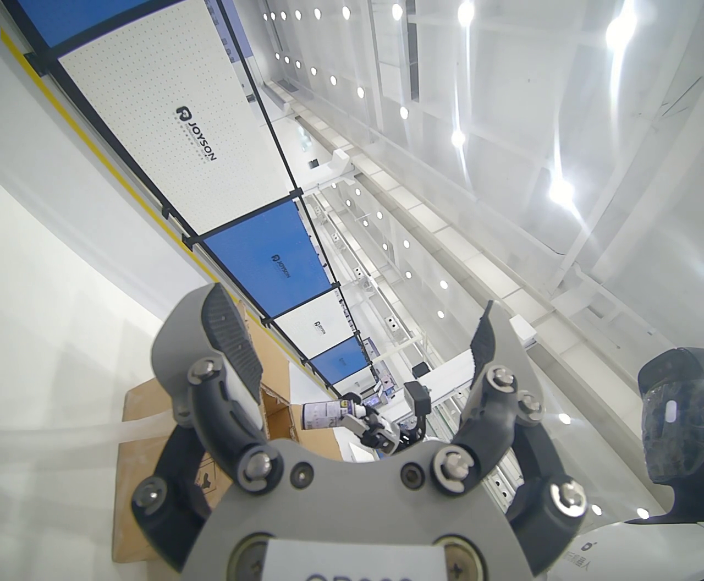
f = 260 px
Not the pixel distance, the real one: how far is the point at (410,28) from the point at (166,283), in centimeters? About 545.5 cm
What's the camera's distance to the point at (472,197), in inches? About 199.1 in
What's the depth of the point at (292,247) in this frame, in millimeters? About 2789 mm
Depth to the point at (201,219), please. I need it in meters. About 2.256 m
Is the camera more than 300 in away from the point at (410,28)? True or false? False
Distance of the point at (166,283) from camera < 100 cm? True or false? False
